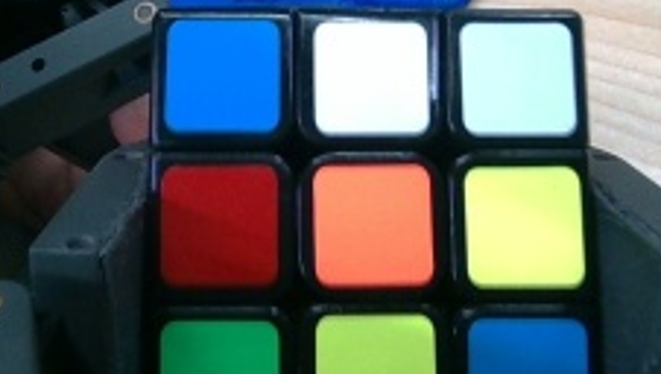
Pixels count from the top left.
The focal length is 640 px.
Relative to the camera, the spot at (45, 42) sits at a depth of 0.123 metres.
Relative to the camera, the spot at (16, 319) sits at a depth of 0.062 metres.
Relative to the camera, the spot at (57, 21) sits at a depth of 0.134 metres.
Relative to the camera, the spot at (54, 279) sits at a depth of 0.065 metres.
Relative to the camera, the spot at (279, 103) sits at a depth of 0.083 metres.
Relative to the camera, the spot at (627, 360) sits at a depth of 0.078 metres.
